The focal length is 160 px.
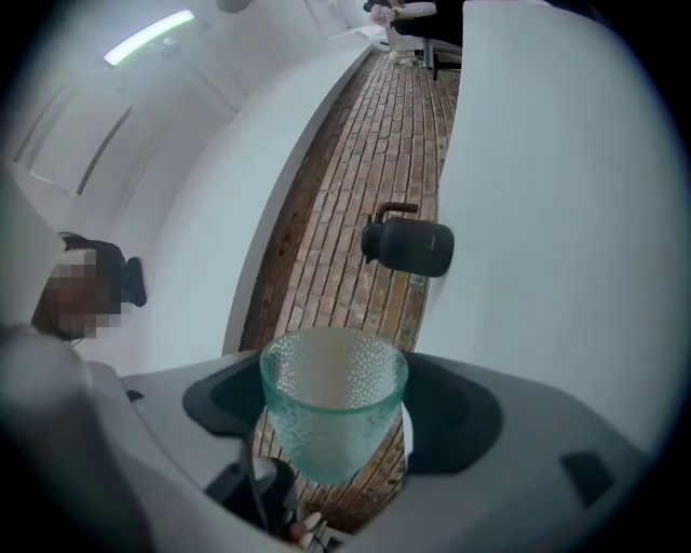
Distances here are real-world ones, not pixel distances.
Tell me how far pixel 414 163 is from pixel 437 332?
2.263 feet

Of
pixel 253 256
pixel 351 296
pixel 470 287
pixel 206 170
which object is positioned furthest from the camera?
pixel 206 170

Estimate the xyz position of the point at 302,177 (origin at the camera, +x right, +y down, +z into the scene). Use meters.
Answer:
(-0.196, -0.522, 0.780)

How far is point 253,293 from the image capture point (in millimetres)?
728

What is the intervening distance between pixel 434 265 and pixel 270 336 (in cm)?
67.3

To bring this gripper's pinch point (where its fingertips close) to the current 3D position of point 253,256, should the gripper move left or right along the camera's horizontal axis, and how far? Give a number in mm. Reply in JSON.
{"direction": "left", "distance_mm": 358}

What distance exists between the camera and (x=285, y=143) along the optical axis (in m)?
0.695

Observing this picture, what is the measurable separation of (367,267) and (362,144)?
2.198 ft

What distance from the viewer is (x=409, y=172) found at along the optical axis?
0.597 metres

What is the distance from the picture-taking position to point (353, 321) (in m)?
0.559

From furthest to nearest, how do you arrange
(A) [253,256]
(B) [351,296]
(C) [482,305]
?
(A) [253,256], (B) [351,296], (C) [482,305]

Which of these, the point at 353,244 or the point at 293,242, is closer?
the point at 353,244

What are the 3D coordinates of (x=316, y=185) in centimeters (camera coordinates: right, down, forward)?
(-11.2, -44.5, 73.7)

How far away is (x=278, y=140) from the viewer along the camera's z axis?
0.724 meters

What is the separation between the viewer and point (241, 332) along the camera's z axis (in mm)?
646

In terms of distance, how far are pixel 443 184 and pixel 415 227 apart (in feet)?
1.010

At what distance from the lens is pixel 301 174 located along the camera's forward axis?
0.787 metres

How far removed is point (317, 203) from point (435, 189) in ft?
1.665

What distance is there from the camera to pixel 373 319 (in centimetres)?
53.9

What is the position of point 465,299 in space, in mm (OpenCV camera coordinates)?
(198, 38, 216)

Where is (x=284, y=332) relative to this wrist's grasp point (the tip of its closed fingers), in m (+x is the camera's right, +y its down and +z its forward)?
(-0.223, 0.182, 0.532)

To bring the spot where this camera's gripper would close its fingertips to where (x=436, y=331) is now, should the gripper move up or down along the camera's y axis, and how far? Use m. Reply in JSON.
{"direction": "down", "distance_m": 0.071}

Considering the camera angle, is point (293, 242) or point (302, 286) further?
point (293, 242)

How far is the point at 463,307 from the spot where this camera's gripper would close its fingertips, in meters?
0.232

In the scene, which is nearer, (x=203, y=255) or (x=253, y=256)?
(x=253, y=256)

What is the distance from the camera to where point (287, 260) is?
0.700 metres

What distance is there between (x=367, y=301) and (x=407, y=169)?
591 mm
